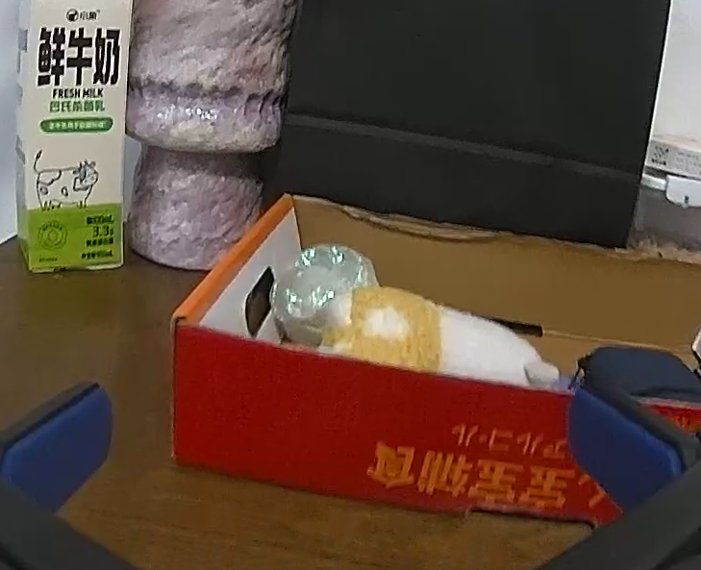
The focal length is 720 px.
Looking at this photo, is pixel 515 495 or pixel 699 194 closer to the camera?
pixel 515 495

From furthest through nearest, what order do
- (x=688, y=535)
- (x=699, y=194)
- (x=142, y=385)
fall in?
(x=699, y=194) > (x=142, y=385) > (x=688, y=535)

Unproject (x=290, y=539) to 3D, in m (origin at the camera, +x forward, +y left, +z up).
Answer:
(0.274, 0.023, -0.102)

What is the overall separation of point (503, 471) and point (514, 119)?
0.268 m

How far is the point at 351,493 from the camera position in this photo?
0.984ft

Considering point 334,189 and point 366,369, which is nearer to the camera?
point 366,369

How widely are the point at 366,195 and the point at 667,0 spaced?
25.0 cm

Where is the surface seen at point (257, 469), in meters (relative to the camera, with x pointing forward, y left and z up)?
(0.302, 0.040, -0.080)

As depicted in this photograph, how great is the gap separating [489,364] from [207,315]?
0.444 ft

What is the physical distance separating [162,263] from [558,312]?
29.2 cm

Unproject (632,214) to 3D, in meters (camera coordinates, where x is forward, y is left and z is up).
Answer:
(0.477, -0.199, 0.046)

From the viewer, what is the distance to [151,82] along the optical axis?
47.1 cm

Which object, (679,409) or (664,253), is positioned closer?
(679,409)

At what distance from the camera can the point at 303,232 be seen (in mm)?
497

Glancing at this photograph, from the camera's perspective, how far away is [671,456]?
101 mm

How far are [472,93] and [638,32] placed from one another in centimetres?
12.4

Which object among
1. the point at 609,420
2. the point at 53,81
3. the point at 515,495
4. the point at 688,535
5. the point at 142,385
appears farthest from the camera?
the point at 53,81

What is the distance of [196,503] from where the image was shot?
286 millimetres

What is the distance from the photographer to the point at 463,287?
498 millimetres

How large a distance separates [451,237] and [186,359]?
0.251 meters

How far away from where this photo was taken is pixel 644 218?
502 millimetres

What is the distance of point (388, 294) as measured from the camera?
1.162ft

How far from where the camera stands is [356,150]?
1.596ft
